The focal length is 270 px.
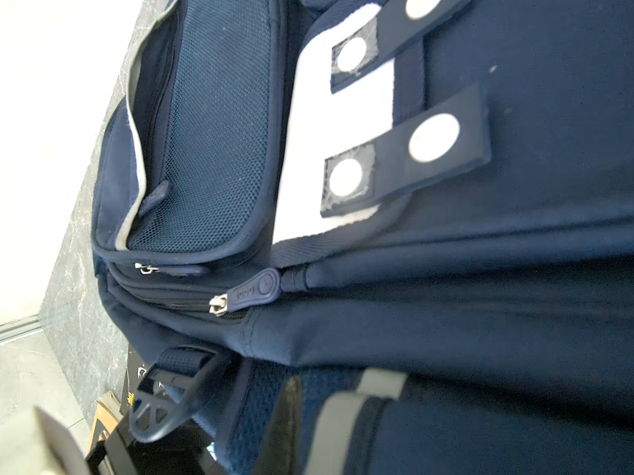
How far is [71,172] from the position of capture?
47.3 centimetres

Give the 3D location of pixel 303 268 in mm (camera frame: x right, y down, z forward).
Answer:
(-6, 13, 116)

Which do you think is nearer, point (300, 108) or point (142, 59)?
point (300, 108)

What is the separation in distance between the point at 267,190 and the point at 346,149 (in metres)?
0.046

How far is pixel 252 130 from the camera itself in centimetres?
14.9

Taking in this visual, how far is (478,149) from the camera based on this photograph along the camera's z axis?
0.078 m

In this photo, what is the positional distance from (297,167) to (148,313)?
130 millimetres

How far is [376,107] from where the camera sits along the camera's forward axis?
0.112 m

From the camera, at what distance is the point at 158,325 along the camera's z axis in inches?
6.42

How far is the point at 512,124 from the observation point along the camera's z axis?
0.084 metres

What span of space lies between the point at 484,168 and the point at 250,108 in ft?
0.405

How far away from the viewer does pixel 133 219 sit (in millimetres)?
175

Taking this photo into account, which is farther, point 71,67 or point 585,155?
point 71,67

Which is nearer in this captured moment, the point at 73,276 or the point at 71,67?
the point at 71,67

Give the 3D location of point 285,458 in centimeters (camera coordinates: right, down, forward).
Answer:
(-0.7, 4.7, 6.0)

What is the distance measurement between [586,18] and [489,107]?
2.9 centimetres

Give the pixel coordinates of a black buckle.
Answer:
(169, 394)

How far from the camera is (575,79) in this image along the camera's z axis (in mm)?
78
